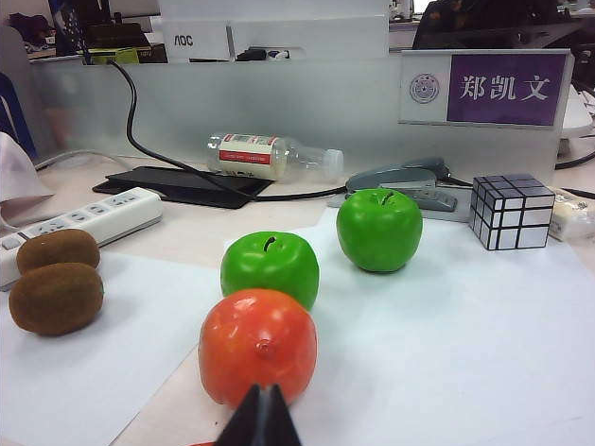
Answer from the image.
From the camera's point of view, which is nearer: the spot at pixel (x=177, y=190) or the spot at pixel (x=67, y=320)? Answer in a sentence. The closer one is the spot at pixel (x=67, y=320).
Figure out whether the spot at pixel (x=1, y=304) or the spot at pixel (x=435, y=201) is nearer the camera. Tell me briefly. Going with the spot at pixel (x=1, y=304).
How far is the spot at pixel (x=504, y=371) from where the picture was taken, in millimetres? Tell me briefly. Roughly 295 millimeters.
